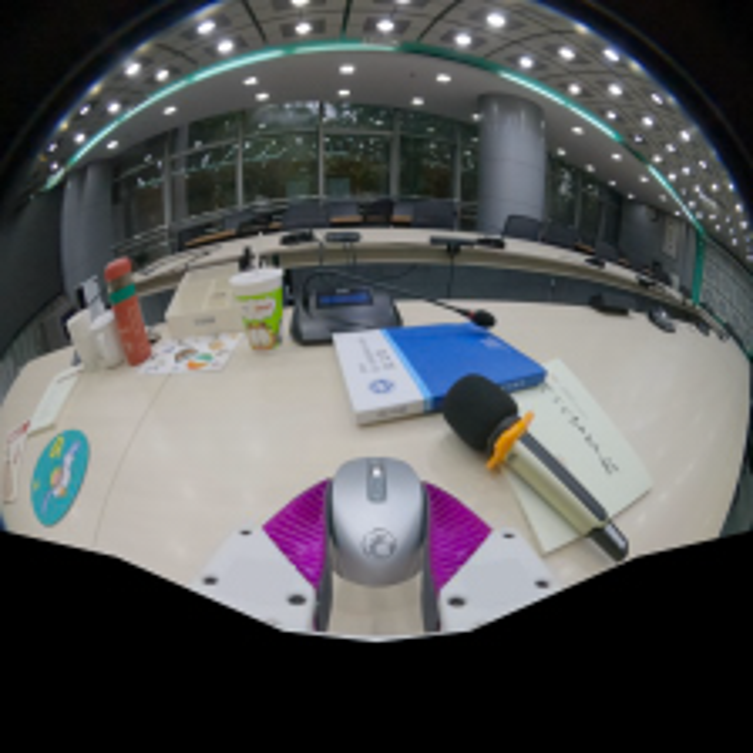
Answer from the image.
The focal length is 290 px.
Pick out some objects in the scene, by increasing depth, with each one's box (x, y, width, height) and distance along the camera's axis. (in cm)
1. black conference microphone: [444, 376, 185, 185]; 27.9 cm
2. blue and white book: [333, 323, 212, 101]; 40.2 cm
3. green and white cup: [229, 269, 53, 81]; 42.3 cm
4. sticker sheet: [138, 333, 104, 40]; 48.9 cm
5. black conference microphone: [299, 269, 199, 60]; 49.9 cm
6. beige box: [165, 262, 77, 78]; 55.4 cm

